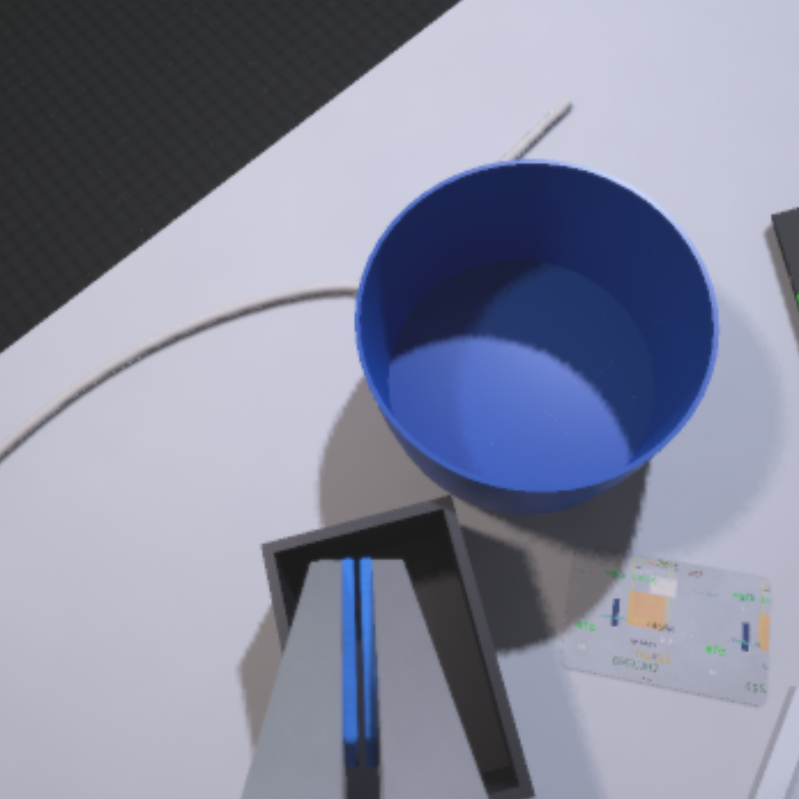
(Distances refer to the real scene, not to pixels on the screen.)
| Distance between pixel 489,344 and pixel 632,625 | 6 in |
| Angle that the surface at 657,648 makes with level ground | 0° |
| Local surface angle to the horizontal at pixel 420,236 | 87° |
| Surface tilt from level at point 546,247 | 85° |
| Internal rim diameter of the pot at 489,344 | 5 in |
